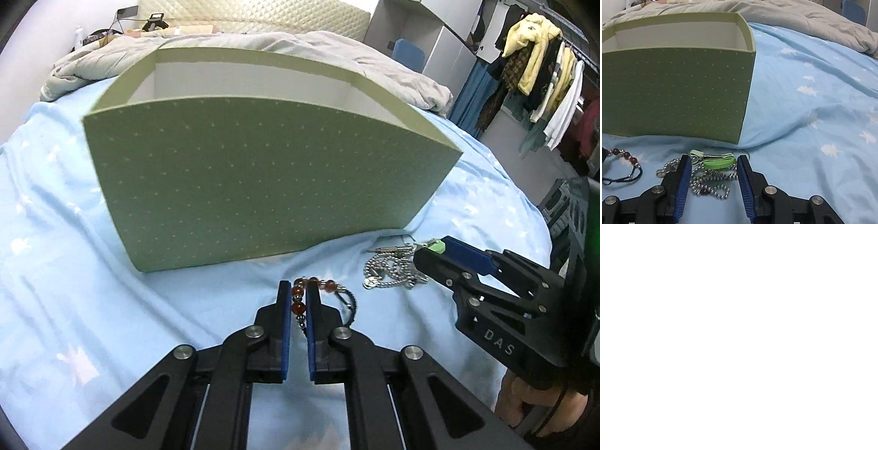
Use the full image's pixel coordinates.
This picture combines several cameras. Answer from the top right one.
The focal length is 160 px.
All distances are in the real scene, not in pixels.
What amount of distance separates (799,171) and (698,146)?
0.354ft

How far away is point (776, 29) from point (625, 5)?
5.058 ft

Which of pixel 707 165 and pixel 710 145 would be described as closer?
pixel 707 165

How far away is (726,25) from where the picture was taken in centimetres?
23.2

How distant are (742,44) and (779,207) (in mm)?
177

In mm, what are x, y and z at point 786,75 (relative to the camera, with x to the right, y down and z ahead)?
(90, -69, 290)

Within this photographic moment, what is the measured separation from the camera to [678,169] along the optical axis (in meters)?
0.092

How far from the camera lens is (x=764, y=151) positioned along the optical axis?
0.165 metres

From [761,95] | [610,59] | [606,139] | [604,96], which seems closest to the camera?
[610,59]

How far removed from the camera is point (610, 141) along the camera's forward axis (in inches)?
5.57

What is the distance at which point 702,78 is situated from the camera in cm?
11.1

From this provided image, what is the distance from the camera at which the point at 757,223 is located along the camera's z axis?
0.066 metres

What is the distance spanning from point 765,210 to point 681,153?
0.358 ft

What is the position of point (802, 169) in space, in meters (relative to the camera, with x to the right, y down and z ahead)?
(0.067, 0.058, 0.151)

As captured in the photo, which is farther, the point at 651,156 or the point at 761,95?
the point at 761,95

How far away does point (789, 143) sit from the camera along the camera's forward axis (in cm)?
17.4

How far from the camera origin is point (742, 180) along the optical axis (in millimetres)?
95
